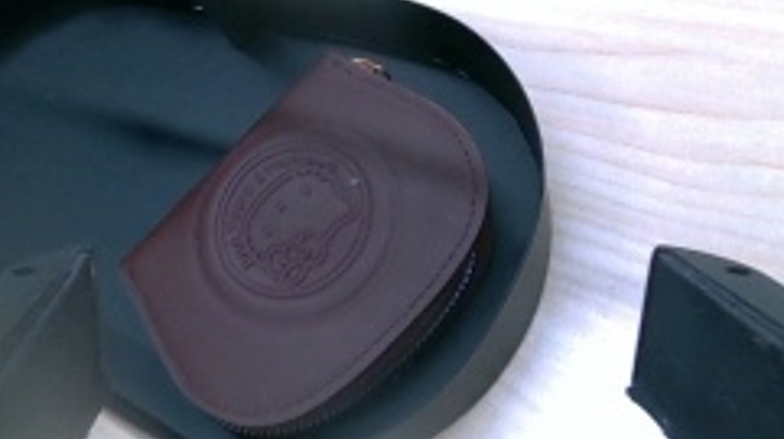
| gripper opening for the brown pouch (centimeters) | 10.7 |
